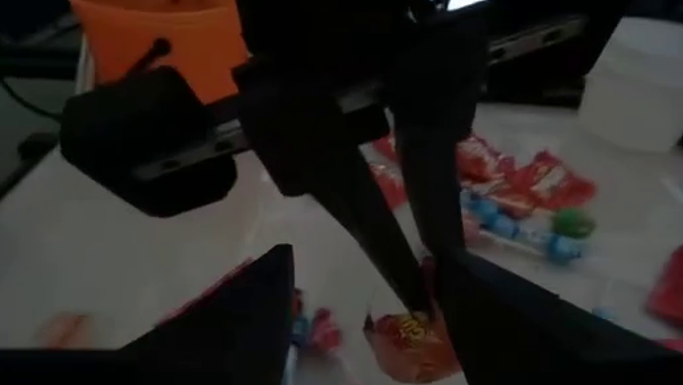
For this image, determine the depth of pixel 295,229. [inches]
Roughly 14.3 inches from the viewpoint.
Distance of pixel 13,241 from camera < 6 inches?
No.
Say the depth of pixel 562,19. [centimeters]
About 14.1 centimeters.
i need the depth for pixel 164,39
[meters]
0.381 meters.
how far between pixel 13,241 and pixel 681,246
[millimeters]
Best guess: 533 millimeters.
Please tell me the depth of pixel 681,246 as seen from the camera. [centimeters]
35.1 centimeters from the camera.
